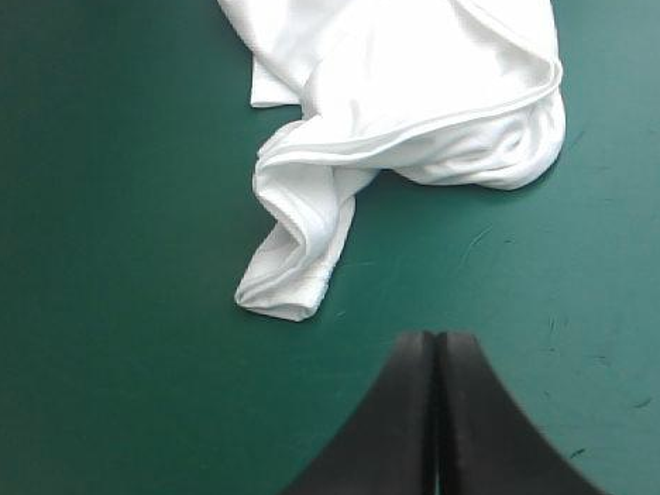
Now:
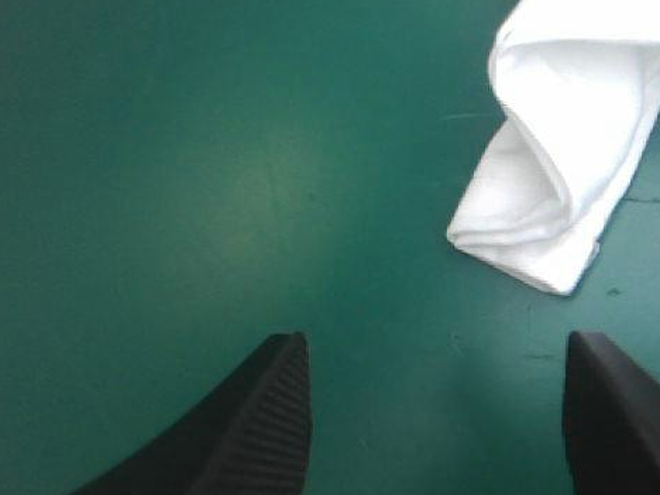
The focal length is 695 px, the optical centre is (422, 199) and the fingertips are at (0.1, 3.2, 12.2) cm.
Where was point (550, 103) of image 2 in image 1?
[287, 197]
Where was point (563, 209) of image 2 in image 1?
[302, 249]
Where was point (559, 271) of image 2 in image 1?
[305, 296]
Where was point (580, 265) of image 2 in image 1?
[318, 296]
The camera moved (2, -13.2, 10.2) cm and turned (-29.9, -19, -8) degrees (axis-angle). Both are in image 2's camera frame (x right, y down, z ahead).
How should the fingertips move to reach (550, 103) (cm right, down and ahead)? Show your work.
Match in image 1: (287, 197)
Lens distortion: small
Without the rotation = (287, 197) rotated by (29.9, 19, 8) degrees = (553, -209)
Shift in y = -209 - 103 = -312 px
Pixels from centre = -209 - 199 = -408 px
Depth = (focal length * move down - pixels from centre * move ahead) / shift = (695 * (-13.2) - (-408) * 10.2) / (-312) = (-9174 - (-4161.6)) / (-312) = -5012.4 / (-312) = 16.1 cm
Right of the camera = (x - centre x) * depth / focal length = (550 - 422) * 16.1 / 695 = 3.0 cm
Down from the camera = (y - centre y) * depth / focal length = (103 - 199) * 16.1 / 695 = -2.2 cm
From the fingertips = (right, down, depth) - fingertips = (3.0, -2.2, 16.1) - (0.1, 3.2, 12.2) = (2.9, -5.4, 3.9) cm
Between the fingers? no
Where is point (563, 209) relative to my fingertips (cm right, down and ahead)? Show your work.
Match in image 1: (302, 249)
Lens distortion: small
Without the rotation = (302, 249) rotated by (29.9, 19, 8) degrees = (561, -141)
Shift in y = -141 - 209 = -350 px
Pixels from centre = -141 - 199 = -340 px
Depth = (focal length * move down - pixels from centre * move ahead) / shift = (695 * (-13.2) - (-340) * 10.2) / (-350) = (-9174 - (-3468)) / (-350) = -5706 / (-350) = 16.3 cm
Right of the camera = (x - centre x) * depth / focal length = (563 - 422) * 16.3 / 695 = 3.3 cm
Down from the camera = (y - centre y) * depth / focal length = (209 - 199) * 16.3 / 695 = 0.2 cm
From the fingertips = (right, down, depth) - fingertips = (3.3, 0.2, 16.3) - (0.1, 3.2, 12.2) = (3.2, -3.0, 4.1) cm
Between the fingers? no
